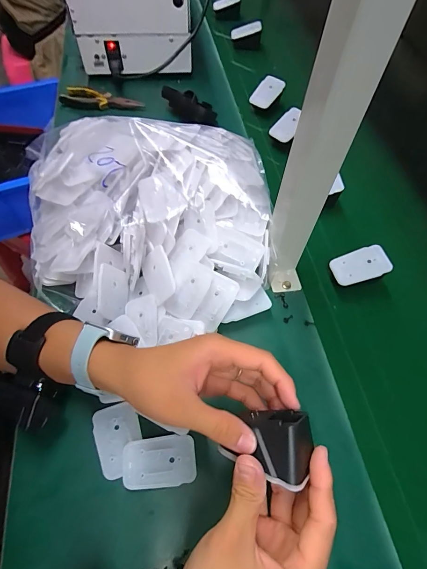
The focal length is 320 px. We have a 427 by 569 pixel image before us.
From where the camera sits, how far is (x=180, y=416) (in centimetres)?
22.3

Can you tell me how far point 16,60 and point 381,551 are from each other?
5.784ft

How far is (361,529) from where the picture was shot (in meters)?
0.275

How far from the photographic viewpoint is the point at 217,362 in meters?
0.246

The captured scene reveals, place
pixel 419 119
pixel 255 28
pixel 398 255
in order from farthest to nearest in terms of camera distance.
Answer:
pixel 419 119, pixel 255 28, pixel 398 255

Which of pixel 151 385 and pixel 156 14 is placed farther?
pixel 156 14

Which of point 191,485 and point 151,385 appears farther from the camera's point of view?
point 191,485

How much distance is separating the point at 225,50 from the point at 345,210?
60.8 cm

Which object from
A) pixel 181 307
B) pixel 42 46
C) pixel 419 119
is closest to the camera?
pixel 181 307

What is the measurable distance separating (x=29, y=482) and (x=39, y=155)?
0.459 meters

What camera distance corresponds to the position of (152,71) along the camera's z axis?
694 mm

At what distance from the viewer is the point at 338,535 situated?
274 millimetres

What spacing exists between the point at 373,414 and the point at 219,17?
1.020 metres

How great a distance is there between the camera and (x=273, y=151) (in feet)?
2.030

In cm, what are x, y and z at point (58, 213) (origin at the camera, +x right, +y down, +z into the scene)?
(-21.1, -9.3, 44.5)

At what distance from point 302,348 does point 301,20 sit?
158.2 centimetres

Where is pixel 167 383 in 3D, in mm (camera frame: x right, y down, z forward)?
(-35, 77, 237)

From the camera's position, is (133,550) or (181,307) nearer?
(133,550)

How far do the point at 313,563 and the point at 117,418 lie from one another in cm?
21.6

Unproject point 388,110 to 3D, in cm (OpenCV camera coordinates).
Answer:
(76.5, -74.6, 149.2)

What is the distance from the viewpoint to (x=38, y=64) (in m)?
1.245

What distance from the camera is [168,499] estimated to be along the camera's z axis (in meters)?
0.289

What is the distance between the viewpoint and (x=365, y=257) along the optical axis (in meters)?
0.425
